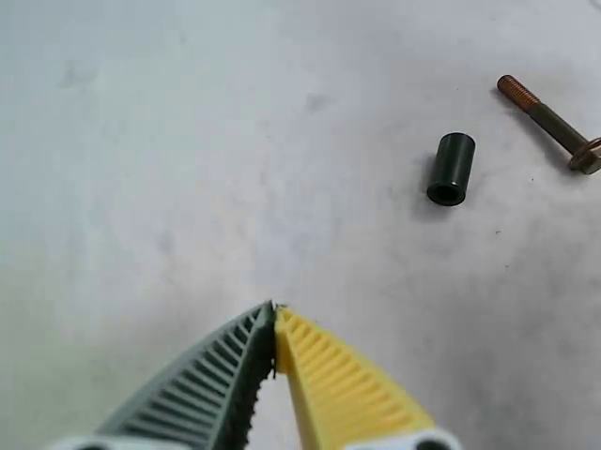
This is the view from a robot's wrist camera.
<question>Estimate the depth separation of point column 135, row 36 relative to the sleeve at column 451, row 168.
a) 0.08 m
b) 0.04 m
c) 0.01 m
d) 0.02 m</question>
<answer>a</answer>
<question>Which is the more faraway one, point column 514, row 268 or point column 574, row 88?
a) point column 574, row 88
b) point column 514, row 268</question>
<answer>a</answer>
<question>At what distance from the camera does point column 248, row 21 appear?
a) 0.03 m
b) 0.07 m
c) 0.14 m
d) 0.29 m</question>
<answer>d</answer>
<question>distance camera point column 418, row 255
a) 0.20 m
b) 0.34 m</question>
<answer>a</answer>
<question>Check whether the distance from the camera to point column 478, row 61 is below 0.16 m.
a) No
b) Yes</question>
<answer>a</answer>
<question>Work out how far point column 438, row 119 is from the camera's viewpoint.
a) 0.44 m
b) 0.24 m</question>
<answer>b</answer>
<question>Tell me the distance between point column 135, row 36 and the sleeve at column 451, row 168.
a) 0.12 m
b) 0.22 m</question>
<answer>b</answer>
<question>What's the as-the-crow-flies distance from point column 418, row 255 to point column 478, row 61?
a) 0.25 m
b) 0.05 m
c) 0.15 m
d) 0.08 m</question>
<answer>c</answer>
